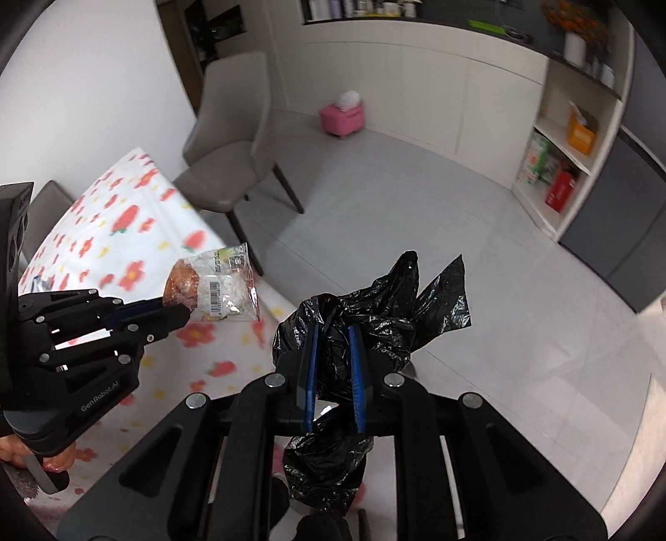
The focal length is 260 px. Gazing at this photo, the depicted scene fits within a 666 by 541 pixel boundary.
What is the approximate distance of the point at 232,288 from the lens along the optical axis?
0.164 meters

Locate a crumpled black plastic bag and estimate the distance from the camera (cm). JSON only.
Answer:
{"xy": [366, 316], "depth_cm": 12.4}

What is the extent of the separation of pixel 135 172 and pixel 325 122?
1573 mm

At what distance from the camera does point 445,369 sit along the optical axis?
2.735 feet

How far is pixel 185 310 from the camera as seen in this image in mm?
149

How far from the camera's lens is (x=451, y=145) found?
4.701ft

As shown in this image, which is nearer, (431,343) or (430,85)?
(431,343)

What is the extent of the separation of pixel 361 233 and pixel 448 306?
45.09 inches

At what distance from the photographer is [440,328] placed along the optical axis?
0.106 m

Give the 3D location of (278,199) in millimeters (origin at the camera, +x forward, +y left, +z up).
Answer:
(1464, 319, 406)

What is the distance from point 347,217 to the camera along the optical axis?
1306 mm

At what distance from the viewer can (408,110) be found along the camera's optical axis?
145.8 cm

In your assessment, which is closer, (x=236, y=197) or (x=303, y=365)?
(x=303, y=365)

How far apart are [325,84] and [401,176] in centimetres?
110.6

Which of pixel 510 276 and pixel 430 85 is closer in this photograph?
pixel 510 276

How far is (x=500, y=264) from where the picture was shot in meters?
1.036

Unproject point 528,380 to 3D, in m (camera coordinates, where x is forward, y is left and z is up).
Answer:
(0.731, -0.787, -0.455)

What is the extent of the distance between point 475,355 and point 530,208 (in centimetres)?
98.3
